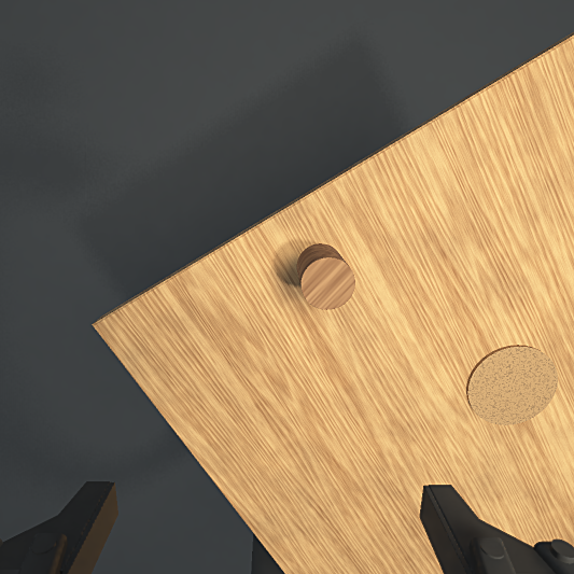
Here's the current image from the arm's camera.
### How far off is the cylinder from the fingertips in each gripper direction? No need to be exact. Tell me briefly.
Estimate: 4 cm right, 0 cm up and 23 cm forward.

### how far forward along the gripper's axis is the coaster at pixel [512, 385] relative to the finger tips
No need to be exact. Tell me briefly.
Around 29 cm to go.

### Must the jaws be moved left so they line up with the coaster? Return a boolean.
false

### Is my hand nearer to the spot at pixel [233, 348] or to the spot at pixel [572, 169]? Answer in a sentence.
Go with the spot at pixel [233, 348].

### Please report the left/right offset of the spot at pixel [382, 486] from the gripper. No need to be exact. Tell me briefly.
Close to 13 cm right.

